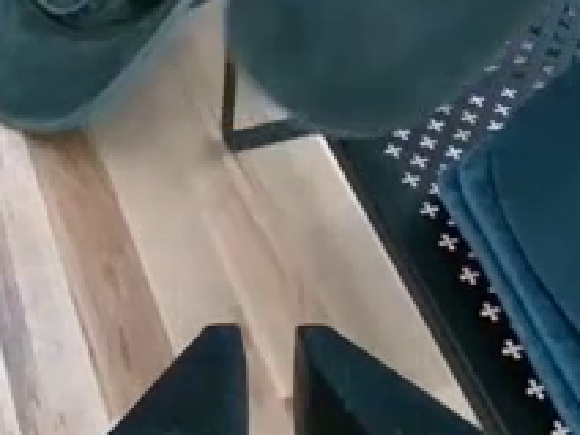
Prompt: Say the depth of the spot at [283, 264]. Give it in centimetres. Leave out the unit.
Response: 51.6

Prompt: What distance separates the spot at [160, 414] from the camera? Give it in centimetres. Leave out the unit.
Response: 7.9

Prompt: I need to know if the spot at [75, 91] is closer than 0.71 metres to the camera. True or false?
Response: True.

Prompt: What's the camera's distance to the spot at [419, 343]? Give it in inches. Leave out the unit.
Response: 19.4

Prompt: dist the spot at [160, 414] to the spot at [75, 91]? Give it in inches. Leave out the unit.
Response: 19.4

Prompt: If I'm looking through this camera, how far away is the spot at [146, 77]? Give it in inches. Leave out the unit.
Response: 23.5

